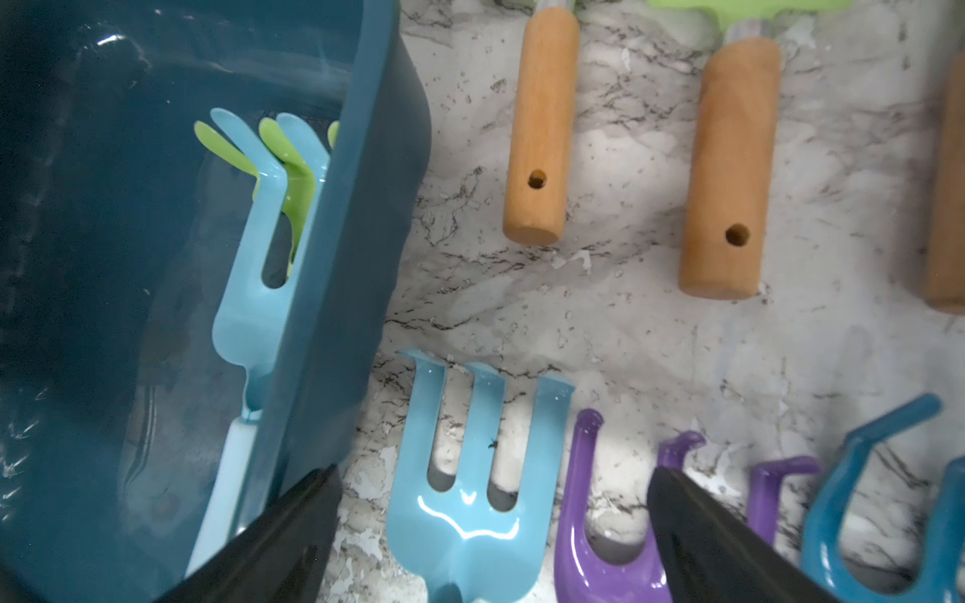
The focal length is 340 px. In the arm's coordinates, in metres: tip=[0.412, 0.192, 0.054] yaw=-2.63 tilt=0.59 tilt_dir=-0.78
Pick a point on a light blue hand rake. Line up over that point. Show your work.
Light blue hand rake: at (251, 293)
Spot straight below the gripper: (506, 443)
Gap right in the picture ≈ -0.097 m
Gap up in the picture ≈ 0.054 m
Picture right, in the arm's axes = (cos(yaw), sin(yaw)) = (cos(-2.63), sin(-2.63)) = (-0.872, -0.490)
Picture up, in the arm's axes = (-sin(yaw), cos(yaw)) = (0.490, -0.872)
Move = gap right · picture right + gap up · picture up = -0.097 · (-0.872, -0.490) + 0.054 · (0.490, -0.872) = (0.111, 0.000) m
New position = tip + move = (0.412, 0.192) + (0.111, 0.000) = (0.523, 0.192) m
Length of the move = √(0.111² + 0.000²) = 0.111 m
Lined up to begin with (within 0.02 m)? 0.111 ≥ 0.02, so no
